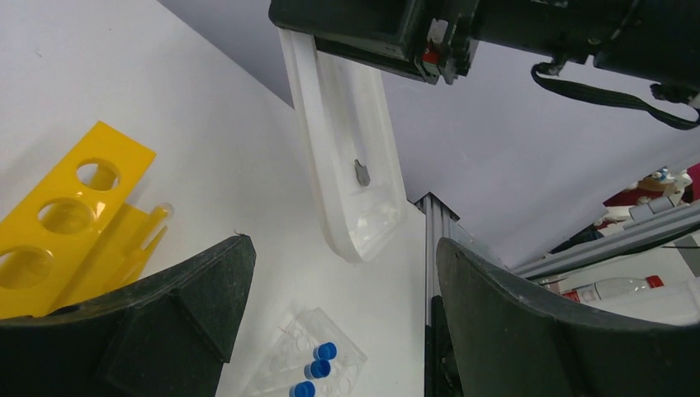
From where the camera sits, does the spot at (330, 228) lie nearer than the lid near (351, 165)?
yep
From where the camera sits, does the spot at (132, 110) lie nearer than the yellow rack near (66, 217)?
nope
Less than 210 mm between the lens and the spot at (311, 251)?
nope
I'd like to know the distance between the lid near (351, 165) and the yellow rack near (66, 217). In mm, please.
181
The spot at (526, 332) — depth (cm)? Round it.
7
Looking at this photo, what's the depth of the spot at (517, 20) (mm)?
155
